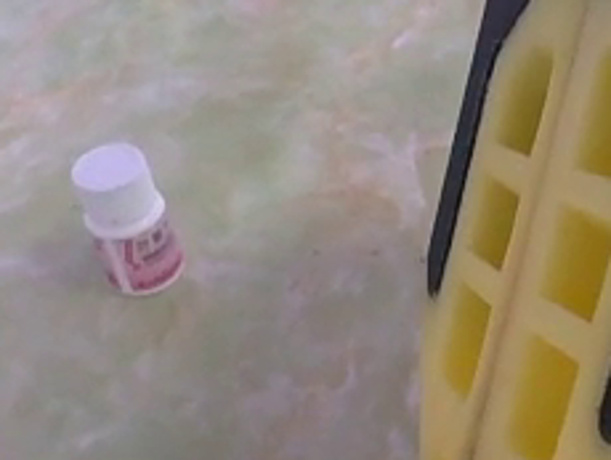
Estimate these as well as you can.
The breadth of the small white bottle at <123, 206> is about 1 in.
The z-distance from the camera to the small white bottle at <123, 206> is 14 in.
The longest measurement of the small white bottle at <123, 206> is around 2 in.
